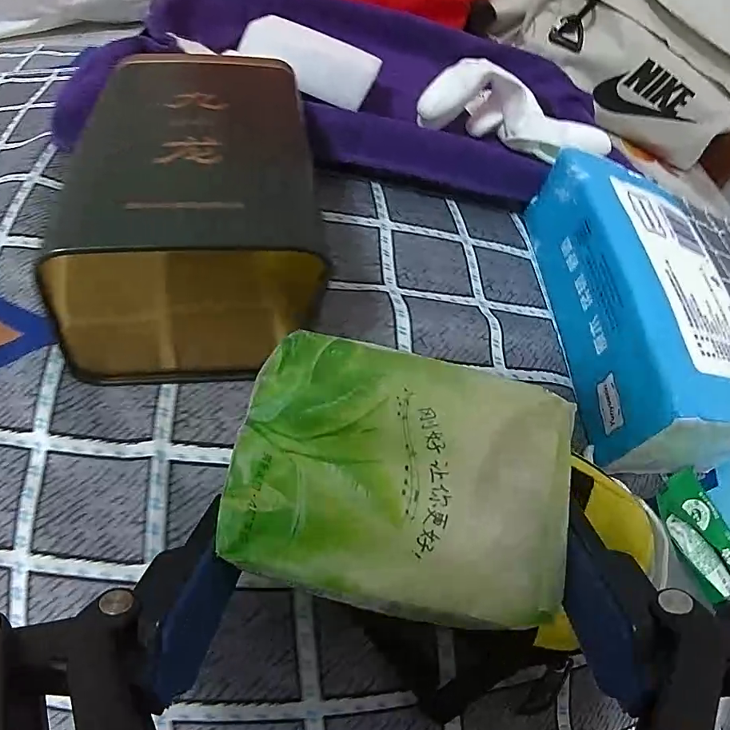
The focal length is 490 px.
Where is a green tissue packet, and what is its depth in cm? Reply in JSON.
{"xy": [404, 482], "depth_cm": 9.4}
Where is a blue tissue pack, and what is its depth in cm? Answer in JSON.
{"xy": [648, 316], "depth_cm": 17.0}
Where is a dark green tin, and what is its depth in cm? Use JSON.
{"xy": [187, 205], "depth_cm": 11.2}
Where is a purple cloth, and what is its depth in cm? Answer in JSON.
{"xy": [404, 138], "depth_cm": 22.0}
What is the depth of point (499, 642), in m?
0.12
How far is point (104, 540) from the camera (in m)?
0.12
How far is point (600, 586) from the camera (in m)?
0.08
